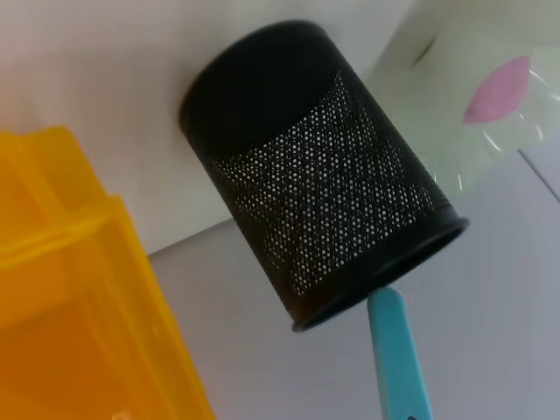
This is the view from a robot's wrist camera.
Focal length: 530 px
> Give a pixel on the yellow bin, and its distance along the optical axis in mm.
[70, 289], 311 millimetres
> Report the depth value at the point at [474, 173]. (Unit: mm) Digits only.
423
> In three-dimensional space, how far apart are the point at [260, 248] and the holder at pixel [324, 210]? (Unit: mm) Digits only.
33
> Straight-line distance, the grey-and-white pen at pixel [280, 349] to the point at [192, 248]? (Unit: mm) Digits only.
can't see any grey-and-white pen
